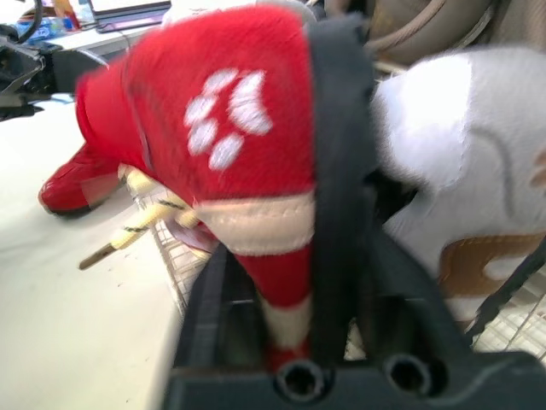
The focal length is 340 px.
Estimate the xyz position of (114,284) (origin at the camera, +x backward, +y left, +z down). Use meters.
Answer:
(-0.303, 0.147, 0.072)

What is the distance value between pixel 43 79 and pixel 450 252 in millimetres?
267

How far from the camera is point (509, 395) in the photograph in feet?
0.148

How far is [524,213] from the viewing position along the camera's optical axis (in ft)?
0.255

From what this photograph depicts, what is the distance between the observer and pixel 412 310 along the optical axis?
2.41 inches

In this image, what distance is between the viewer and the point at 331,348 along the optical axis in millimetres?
77

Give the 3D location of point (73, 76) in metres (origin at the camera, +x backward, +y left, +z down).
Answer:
(-0.229, 0.140, -0.090)

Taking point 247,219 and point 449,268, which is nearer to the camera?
point 247,219

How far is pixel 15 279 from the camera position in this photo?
313 mm

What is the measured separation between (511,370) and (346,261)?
3.0 centimetres

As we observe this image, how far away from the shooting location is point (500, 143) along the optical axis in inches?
2.66

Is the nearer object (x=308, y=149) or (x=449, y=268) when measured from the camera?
(x=308, y=149)

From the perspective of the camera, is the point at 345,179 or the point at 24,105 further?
the point at 24,105

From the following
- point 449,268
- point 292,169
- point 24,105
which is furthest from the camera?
point 24,105

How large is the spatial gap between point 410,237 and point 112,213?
0.376 m

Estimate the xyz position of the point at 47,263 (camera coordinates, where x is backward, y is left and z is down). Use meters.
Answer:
(-0.328, 0.226, 0.057)

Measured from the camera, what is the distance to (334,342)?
76 millimetres

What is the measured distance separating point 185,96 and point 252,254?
3.3 centimetres

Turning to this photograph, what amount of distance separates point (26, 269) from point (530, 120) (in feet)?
1.307

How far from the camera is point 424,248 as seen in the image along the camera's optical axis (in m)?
0.083

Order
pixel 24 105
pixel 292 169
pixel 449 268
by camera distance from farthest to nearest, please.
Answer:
pixel 24 105
pixel 449 268
pixel 292 169

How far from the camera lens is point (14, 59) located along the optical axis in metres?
0.182
